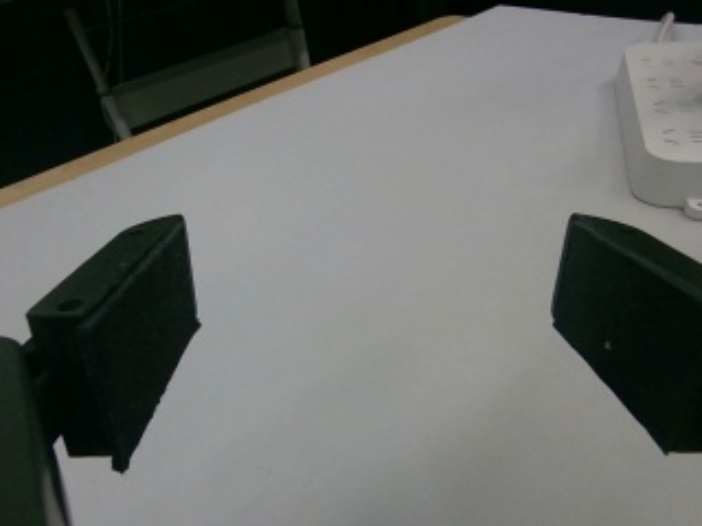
What's the difference between how far the power strip at (698, 121) is and how far the spot at pixel (84, 432) is from the camera? It's 22.5 cm farther away.
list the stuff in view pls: gripper jaws, white table, power strip, white cord
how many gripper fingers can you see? There are two gripper fingers in view.
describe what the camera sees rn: Two dark gripper jaws are open over a mostly bare white tabletop, with part of a white power strip at the right edge and a dark background behind.
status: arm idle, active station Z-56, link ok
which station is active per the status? Station Z-56
